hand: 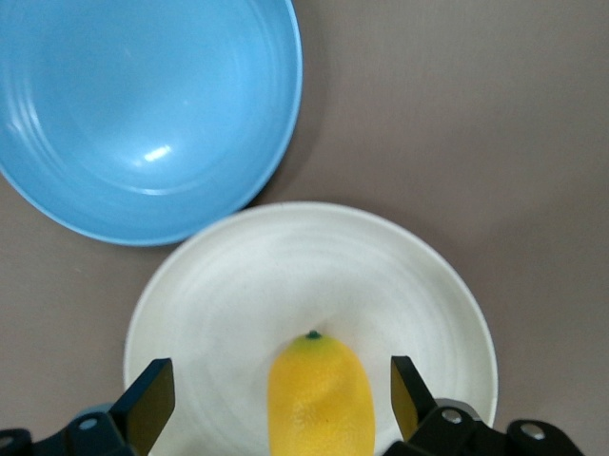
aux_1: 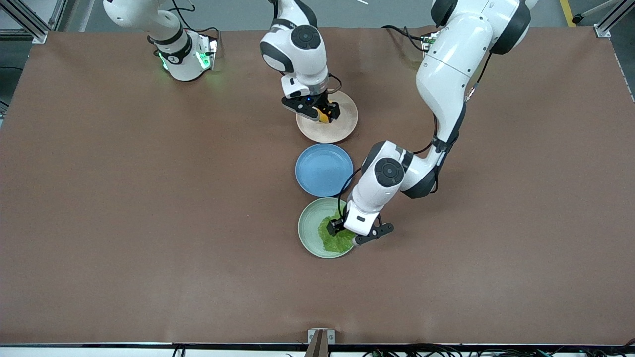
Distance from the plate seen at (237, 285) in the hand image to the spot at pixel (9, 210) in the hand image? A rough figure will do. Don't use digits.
seventeen centimetres
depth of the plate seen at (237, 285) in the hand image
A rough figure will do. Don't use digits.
twenty-three centimetres
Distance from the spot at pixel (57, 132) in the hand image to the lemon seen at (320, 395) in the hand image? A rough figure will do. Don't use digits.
twenty-two centimetres
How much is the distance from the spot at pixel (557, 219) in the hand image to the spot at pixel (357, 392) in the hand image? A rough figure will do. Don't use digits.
sixteen centimetres
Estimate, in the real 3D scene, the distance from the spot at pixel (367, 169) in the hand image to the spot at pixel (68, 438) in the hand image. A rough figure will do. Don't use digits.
nineteen centimetres
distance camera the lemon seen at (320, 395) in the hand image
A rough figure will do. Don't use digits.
seventeen centimetres
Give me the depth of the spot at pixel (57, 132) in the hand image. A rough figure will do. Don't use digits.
twenty-two centimetres
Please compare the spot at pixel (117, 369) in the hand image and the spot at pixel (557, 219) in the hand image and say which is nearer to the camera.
the spot at pixel (557, 219) in the hand image
